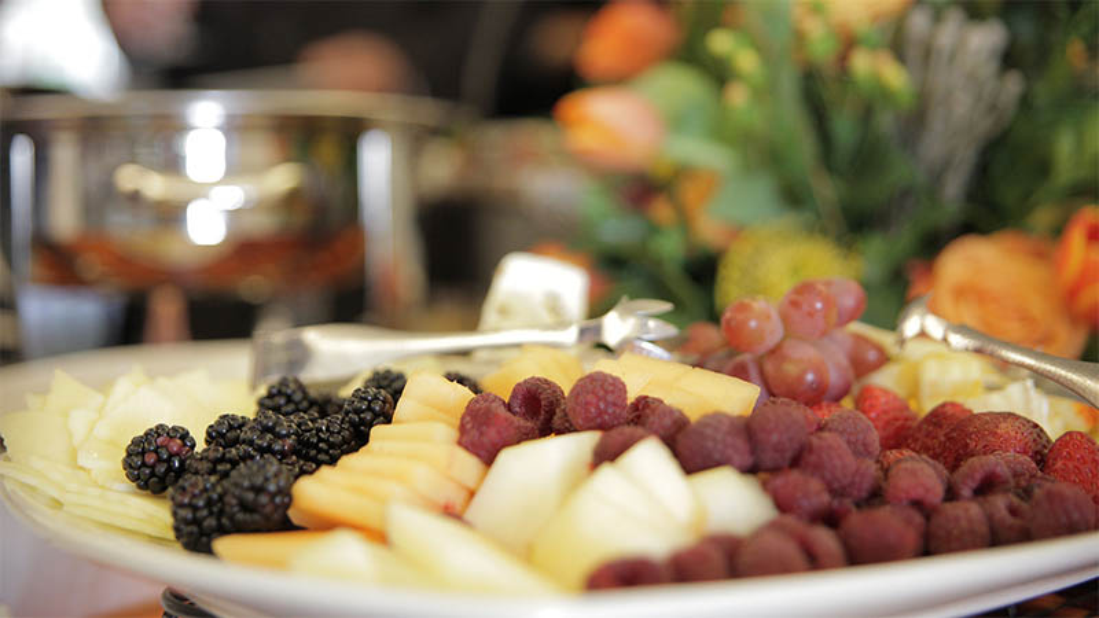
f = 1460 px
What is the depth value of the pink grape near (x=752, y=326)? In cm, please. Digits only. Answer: 52.4
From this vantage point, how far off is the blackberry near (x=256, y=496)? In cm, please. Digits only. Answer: 42.4
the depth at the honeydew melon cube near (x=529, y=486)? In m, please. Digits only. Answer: 0.413
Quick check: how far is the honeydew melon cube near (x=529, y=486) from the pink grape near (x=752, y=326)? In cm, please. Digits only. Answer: 14.2
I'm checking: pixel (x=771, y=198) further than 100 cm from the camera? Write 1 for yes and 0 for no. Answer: 0
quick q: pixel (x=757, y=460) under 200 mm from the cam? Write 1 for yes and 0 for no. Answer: 0
